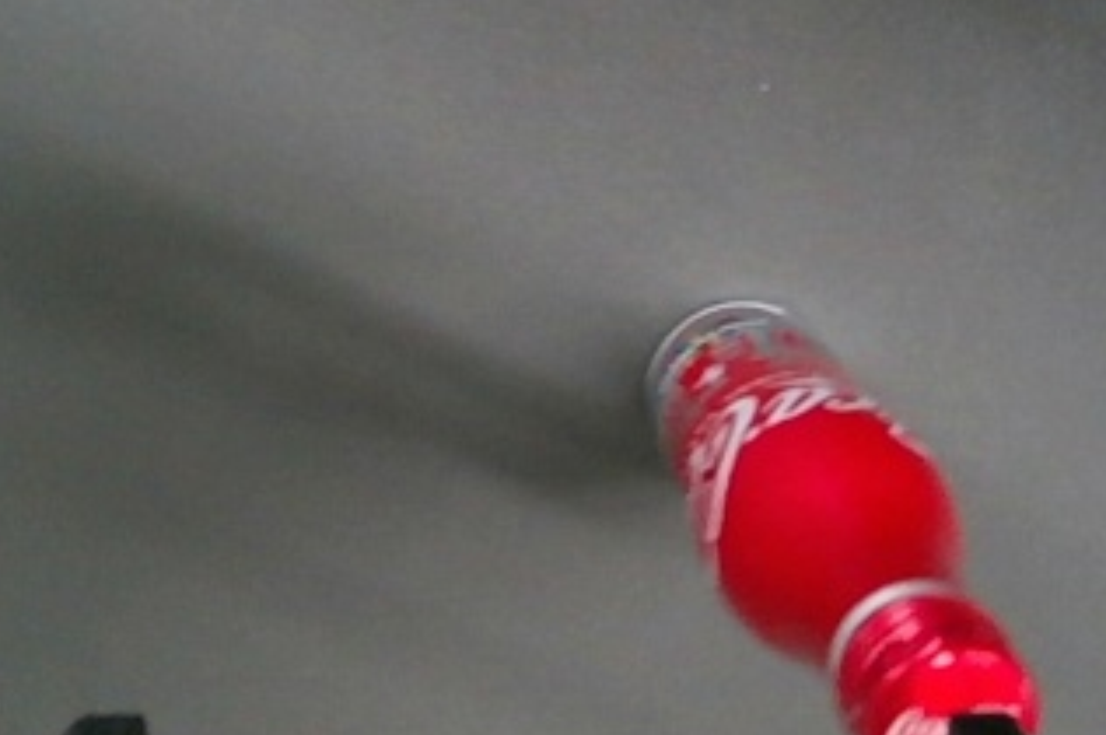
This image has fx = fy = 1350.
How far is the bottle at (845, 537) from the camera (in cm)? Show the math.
True size ≈ 4.7 cm
Opposite edges: (736, 618), (939, 468)
Size in the image = √((939 − 736)² + (618 − 468)²) = 252 px
Distance from the camera = focal length × true size ÷ size in the image = 1350 × 4.7 ÷ 252 = 25.2 cm
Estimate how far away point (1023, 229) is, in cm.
36.3
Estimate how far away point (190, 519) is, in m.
0.357
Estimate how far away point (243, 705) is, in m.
0.368
